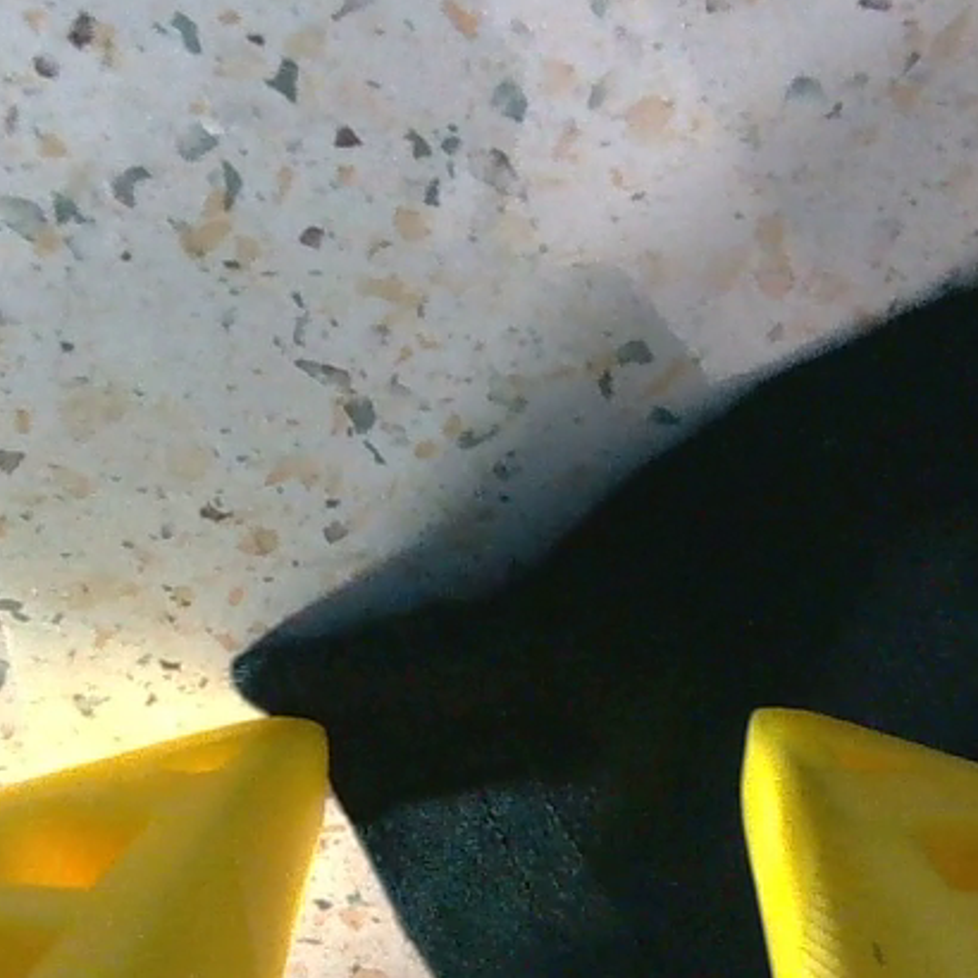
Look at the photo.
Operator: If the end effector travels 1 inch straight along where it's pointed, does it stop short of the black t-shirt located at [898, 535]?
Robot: Nope.
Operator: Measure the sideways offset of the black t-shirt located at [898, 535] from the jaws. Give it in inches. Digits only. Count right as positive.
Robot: +1.5
